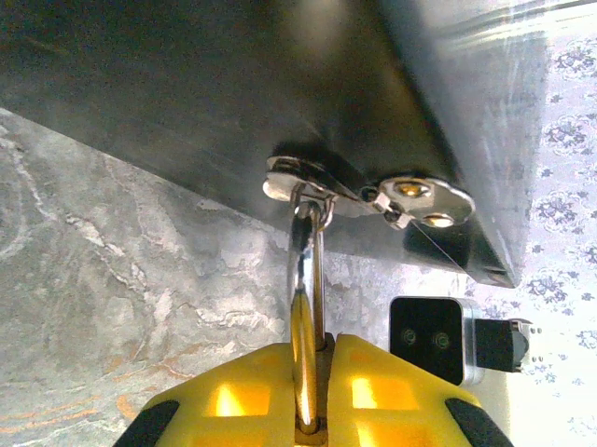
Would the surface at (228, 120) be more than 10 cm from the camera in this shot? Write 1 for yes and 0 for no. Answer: 0
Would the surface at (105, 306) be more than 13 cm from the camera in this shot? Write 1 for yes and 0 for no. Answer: 0
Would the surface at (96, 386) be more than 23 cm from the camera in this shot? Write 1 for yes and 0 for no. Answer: 0
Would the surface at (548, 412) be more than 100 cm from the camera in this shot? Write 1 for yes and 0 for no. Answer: 0
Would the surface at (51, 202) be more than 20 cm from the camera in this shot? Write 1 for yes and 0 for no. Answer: 0
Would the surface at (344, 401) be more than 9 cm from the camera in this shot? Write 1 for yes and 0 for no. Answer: 0
